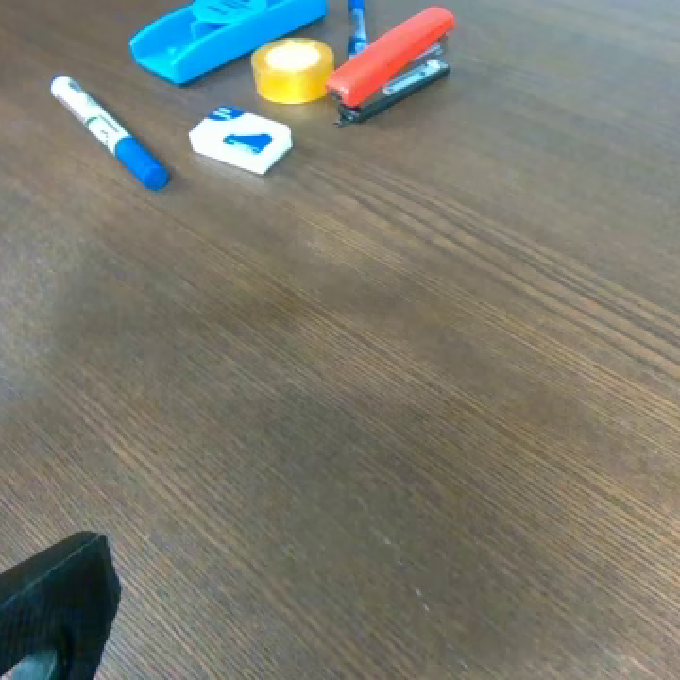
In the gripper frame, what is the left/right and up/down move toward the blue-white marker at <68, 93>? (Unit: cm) left: 21.9 cm, up: 5.2 cm
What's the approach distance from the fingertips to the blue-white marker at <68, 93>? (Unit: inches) approx. 13.5 in
